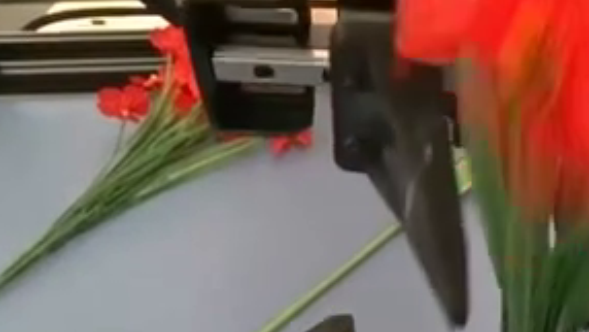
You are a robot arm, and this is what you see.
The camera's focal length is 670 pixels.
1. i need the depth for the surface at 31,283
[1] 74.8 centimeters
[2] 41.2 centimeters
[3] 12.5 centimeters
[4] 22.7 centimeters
2
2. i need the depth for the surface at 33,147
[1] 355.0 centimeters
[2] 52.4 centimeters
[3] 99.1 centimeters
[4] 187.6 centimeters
2
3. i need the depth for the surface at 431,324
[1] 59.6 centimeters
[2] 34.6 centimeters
2
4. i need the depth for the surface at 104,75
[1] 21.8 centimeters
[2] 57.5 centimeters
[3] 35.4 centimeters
2
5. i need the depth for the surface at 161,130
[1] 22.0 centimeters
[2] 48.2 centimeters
2
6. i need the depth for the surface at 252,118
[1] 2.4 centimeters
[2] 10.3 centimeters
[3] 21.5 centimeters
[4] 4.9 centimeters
3
